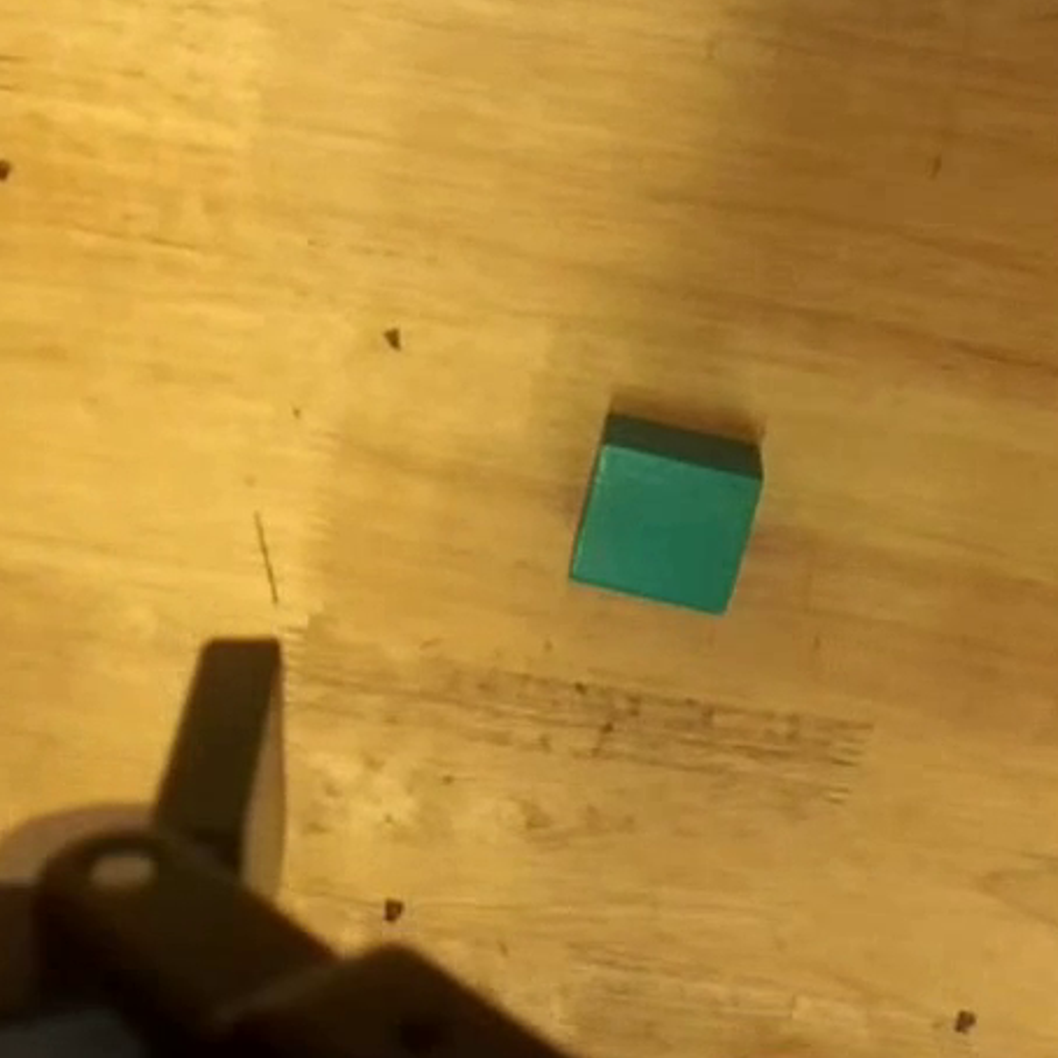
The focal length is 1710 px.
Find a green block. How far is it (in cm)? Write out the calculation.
Location: (669, 520)
Endpoints: (648, 599), (689, 426)
Span in pixels = √((689 - 648)² + (599 - 426)²) = 178 px
Real span ≈ 3.7 cm
Depth = focal length × real span / span in pixels = 1710 × 3.7 / 178 = 35.5 cm
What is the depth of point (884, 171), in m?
0.350
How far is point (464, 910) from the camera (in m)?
0.416
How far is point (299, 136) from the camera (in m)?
0.362
